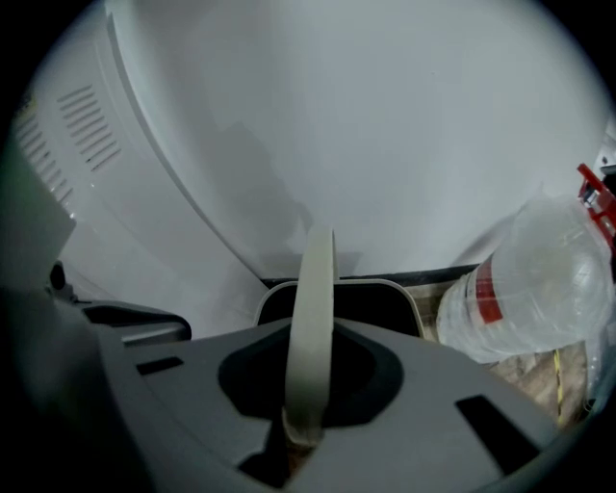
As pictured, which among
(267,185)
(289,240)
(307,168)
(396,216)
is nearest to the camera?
(307,168)

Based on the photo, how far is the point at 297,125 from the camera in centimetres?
13.7

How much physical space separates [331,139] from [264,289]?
1.504ft

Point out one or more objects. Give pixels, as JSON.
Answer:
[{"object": "pale handle", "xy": [314, 328]}]

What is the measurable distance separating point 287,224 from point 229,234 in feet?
0.446

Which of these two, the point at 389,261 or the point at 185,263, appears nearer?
the point at 185,263

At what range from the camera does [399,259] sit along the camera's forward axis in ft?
1.070

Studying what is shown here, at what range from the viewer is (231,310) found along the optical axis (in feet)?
1.000

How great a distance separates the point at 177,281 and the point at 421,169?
407 mm

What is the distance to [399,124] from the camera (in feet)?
0.396

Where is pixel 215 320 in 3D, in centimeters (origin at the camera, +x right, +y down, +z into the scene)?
(-19.9, 15.6, 25.1)

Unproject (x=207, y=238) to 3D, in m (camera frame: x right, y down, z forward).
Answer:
(-0.207, -0.015, 0.255)

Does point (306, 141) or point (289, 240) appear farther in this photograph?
point (289, 240)

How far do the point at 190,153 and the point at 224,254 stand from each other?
0.216 metres

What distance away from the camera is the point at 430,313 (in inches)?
14.42

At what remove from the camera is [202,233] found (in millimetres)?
243

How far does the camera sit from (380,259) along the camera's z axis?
33.1cm

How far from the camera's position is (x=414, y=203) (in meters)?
0.202
